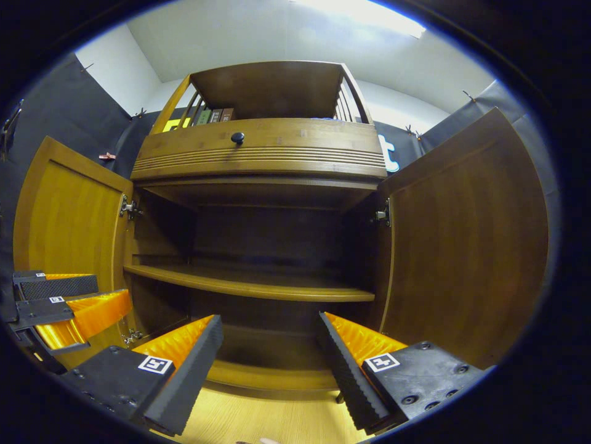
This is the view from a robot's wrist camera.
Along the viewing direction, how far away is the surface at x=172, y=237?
about 55.5 cm
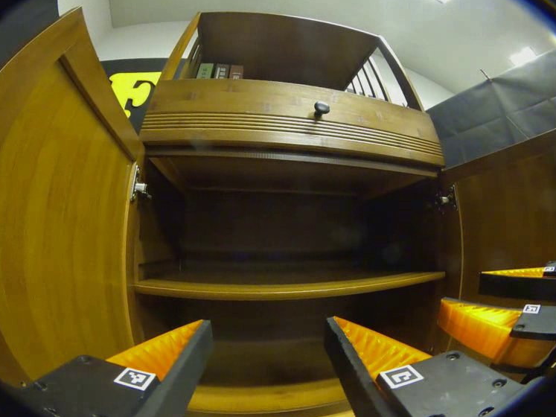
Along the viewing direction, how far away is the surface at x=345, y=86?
about 82.6 cm
